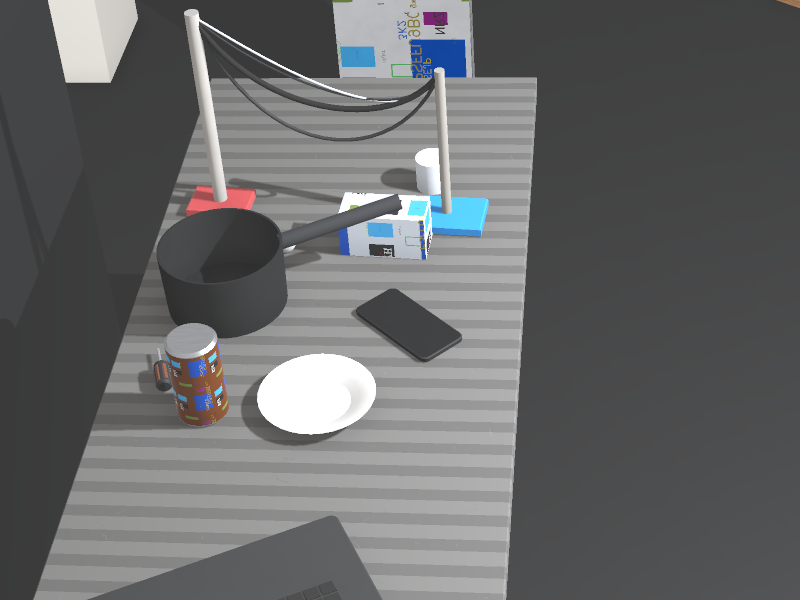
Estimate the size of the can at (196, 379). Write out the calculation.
Real span ≈ 13.1 cm
Opposite edges: (187, 324), (205, 425)
Span in pixels = sqrt((205 - 187)^2 + (425 - 324)^2) = 103 px
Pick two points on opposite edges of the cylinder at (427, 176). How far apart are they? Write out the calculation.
Real span ≈ 6.6 cm
Opposite edges: (426, 149), (429, 194)
Span in pixels = sqrt((429 - 426)^2 + (194 - 149)^2) = 45 px
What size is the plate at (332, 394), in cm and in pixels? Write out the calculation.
Real span ≈ 15.1 cm
Opposite edges: (257, 394), (375, 394)
Span in pixels = 375 - 257 = 118 px
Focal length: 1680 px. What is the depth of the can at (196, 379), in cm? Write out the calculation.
Depth = focal length * real span / span in pixels = 1680 * 13.1 / 103 = 213.7 cm
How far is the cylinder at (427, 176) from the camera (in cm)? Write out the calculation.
Depth = focal length * real span / span in pixels = 1680 * 6.6 / 45 = 246.4 cm
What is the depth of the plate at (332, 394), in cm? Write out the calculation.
Depth = focal length * real span / span in pixels = 1680 * 15.1 / 118 = 215.0 cm
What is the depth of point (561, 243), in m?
3.699
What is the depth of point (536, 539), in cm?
302.5
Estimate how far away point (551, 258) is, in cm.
366.0
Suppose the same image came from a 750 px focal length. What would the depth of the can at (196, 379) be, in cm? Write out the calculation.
Depth = focal length * real span / span in pixels = 750 * 13.1 / 103 = 95.4 cm
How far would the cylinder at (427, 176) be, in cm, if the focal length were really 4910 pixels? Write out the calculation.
Depth = focal length * real span / span in pixels = 4910 * 6.6 / 45 = 720.1 cm
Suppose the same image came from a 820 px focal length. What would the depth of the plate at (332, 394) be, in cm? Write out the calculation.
Depth = focal length * real span / span in pixels = 820 * 15.1 / 118 = 104.9 cm
